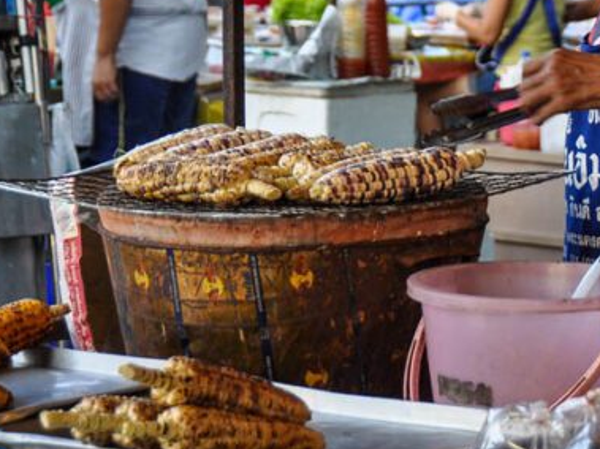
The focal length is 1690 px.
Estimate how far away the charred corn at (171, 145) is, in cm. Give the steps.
Edges: (112, 166), (224, 124)
True span ≈ 21.0 cm
Span in pixels = sqrt((224 - 112)^2 + (166 - 124)^2) = 120 px
Distance = focal length * true span / span in pixels = 1690 * 21.0 / 120 = 295.8 cm
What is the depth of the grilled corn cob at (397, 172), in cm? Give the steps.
Edges: (309, 181), (468, 171)
True span ≈ 25.4 cm
Span in pixels = sqrt((468 - 309)^2 + (181 - 171)^2) = 159 px
Distance = focal length * true span / span in pixels = 1690 * 25.4 / 159 = 270.0 cm
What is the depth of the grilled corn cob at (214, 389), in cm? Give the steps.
Edges: (122, 376), (302, 399)
True span ≈ 22.9 cm
Span in pixels = sqrt((302 - 122)^2 + (399 - 376)^2) = 181 px
Distance = focal length * true span / span in pixels = 1690 * 22.9 / 181 = 213.8 cm
